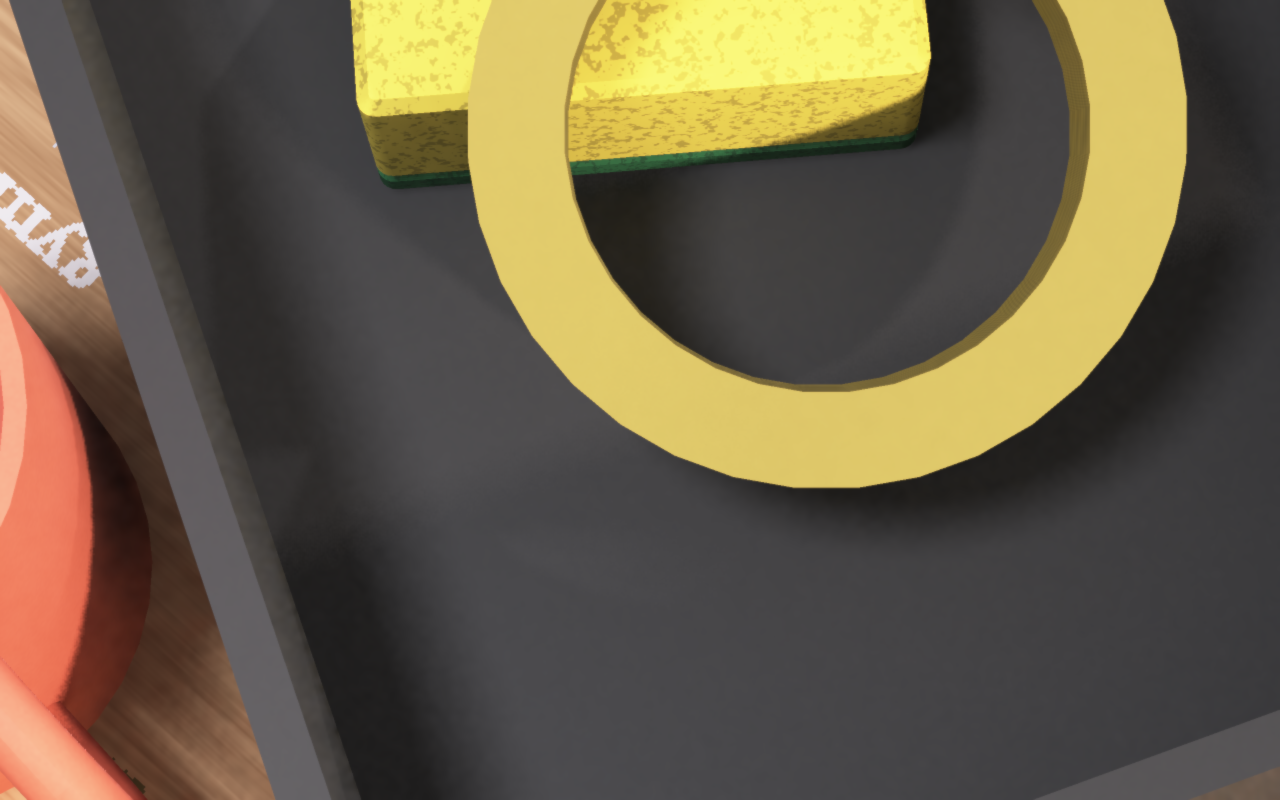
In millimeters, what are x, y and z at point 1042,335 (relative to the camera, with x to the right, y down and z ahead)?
(58, -9, 489)

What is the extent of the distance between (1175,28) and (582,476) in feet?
0.400

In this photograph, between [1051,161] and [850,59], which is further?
[1051,161]

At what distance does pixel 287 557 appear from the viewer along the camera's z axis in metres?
0.534

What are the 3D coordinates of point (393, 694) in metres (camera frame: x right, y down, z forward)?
(-0.038, 0.046, 0.528)

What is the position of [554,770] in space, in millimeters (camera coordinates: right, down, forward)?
(-13, 57, 525)

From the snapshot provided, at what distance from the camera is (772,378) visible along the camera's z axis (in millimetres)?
539

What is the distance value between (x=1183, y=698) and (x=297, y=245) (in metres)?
0.158

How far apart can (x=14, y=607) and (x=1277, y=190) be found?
0.708ft

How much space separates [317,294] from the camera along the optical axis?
0.544 meters

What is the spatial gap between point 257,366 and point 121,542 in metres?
0.045

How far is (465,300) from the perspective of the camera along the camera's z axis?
544 mm

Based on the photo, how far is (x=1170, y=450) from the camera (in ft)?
1.756

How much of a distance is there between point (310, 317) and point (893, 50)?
0.343 feet

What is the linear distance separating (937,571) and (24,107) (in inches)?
6.60

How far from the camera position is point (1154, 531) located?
53.2cm

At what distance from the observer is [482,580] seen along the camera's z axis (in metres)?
0.532

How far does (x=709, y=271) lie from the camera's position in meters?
0.544

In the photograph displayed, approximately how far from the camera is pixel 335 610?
0.532m

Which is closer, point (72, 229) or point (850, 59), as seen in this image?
point (850, 59)
